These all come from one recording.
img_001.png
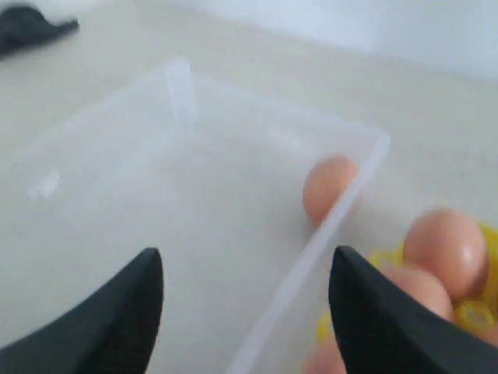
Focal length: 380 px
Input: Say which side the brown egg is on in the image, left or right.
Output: right
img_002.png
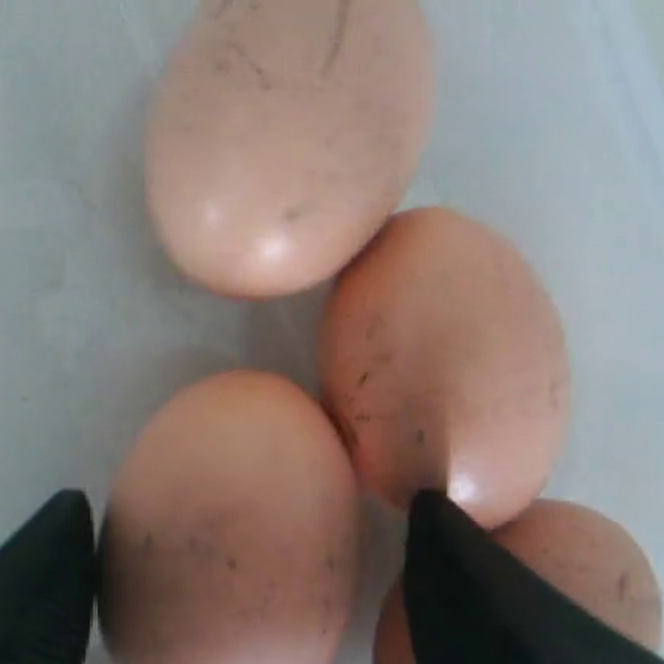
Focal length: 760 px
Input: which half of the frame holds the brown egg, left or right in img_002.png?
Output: left
